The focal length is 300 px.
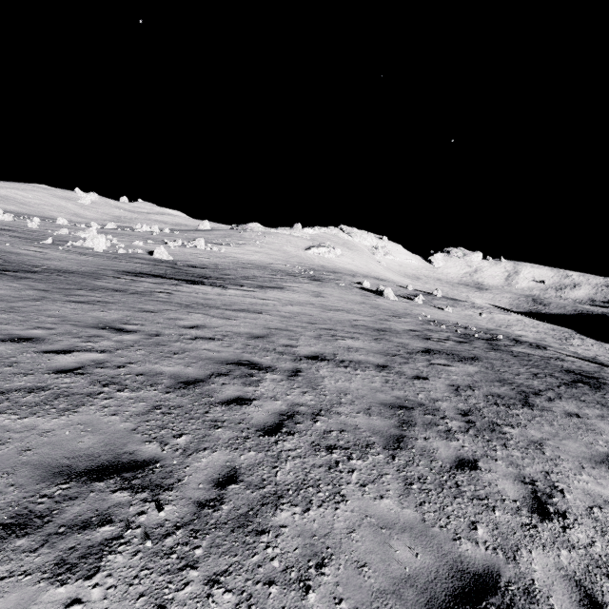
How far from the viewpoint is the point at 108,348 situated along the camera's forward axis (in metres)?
7.09

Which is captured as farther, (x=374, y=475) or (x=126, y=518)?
(x=374, y=475)

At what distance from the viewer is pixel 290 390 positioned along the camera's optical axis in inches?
263

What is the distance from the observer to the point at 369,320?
17.6 m

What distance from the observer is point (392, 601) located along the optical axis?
2.79 m

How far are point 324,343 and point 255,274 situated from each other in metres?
21.8

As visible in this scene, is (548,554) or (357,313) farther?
(357,313)

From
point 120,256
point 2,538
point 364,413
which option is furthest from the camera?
point 120,256

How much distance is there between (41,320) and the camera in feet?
26.6

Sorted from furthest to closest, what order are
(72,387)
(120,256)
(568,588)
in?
(120,256) > (72,387) > (568,588)

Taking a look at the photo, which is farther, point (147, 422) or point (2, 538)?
point (147, 422)

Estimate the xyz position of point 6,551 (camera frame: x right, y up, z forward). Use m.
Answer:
(-2.57, -2.13, 2.62)

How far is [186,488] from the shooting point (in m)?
3.61

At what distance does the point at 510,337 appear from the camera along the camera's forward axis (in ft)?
75.9

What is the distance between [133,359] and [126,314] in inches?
154

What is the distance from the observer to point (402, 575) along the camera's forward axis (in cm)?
305

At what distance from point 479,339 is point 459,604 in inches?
718

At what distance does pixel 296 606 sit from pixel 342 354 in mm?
7546

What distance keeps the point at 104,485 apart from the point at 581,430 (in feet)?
33.2

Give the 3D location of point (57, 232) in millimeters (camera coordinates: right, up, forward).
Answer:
(-28028, 8155, 34562)

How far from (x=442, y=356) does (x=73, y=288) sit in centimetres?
1494

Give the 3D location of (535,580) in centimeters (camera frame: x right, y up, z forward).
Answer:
(248, -297, 327)

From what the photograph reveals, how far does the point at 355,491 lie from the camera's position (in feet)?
13.3
